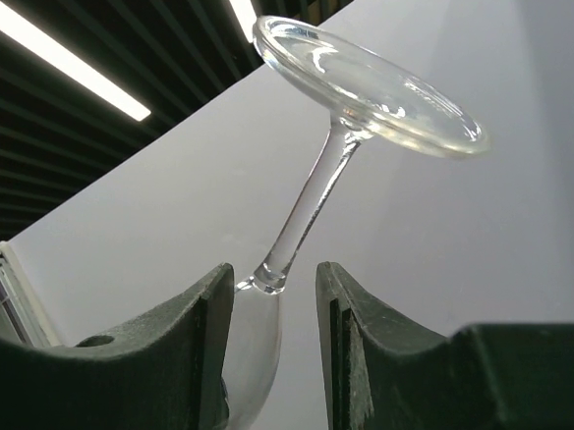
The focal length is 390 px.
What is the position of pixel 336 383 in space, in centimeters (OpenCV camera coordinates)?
(1.2, 4.2, 9.4)

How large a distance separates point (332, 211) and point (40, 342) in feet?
1.839

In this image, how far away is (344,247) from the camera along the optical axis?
62.3 centimetres

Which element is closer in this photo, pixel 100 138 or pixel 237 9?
pixel 237 9

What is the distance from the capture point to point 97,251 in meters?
0.705

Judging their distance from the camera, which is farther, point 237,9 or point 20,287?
point 237,9

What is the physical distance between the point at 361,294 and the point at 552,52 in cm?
67.3

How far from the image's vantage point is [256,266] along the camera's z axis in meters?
0.650

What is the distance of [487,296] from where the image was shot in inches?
22.54

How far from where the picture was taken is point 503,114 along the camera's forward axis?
0.593m

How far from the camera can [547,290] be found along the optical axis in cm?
55.7

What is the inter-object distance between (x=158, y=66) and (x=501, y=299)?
225.5 centimetres

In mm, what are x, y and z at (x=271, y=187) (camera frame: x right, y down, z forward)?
(-25, -47, 659)

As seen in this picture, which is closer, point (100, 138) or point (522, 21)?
point (522, 21)

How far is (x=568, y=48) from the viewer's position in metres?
0.581

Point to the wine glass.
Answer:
(311,206)

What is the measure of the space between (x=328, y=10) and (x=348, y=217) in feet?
8.201

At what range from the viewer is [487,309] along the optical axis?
57.1 centimetres
